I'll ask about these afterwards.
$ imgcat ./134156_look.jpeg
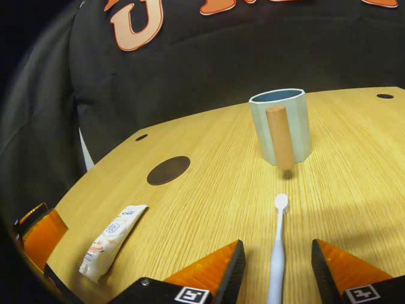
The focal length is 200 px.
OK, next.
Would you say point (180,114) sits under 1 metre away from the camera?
Yes.

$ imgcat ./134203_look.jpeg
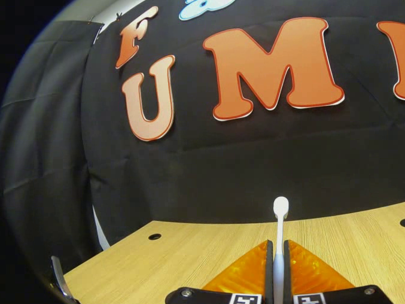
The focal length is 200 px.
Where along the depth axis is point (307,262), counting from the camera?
About 0.09 metres.

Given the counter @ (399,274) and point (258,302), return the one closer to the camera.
Point (258,302).

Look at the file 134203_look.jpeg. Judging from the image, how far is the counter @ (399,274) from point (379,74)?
About 0.53 metres.

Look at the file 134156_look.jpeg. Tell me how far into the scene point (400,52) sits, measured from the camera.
About 0.28 metres.

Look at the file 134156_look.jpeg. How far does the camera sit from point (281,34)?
About 0.44 metres.

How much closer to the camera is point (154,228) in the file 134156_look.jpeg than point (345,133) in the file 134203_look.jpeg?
0.14 metres.

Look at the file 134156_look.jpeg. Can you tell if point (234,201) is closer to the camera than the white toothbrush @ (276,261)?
No.

